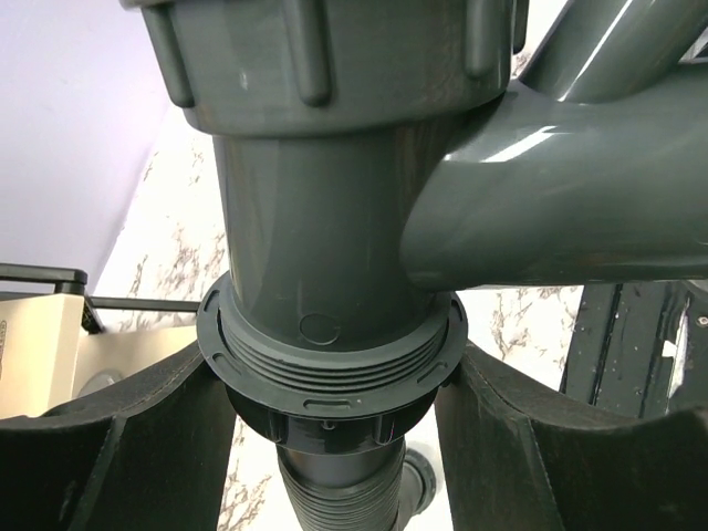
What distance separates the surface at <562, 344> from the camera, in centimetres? ~47.0 centimetres
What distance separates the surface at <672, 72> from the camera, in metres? ~0.073 metres
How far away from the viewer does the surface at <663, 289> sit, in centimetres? ~45.3 centimetres
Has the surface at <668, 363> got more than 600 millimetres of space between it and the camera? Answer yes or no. No
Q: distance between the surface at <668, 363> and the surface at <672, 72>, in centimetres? ~46.4 centimetres
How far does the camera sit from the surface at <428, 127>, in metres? ~0.070 metres
